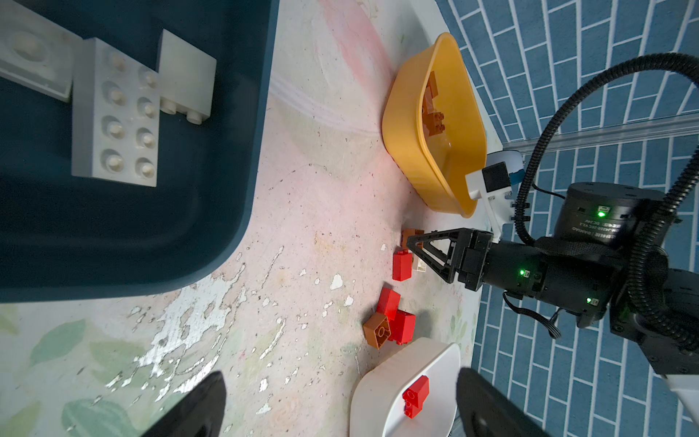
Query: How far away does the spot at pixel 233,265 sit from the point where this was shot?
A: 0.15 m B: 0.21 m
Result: B
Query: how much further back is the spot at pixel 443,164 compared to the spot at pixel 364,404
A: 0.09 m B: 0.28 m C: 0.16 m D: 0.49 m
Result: C
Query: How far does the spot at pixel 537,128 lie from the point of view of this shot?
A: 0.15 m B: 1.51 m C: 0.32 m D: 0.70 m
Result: D
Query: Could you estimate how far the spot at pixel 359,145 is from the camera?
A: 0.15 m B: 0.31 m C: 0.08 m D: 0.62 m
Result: B
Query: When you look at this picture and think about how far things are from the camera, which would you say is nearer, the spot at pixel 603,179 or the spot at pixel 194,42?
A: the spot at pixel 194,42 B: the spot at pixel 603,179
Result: A
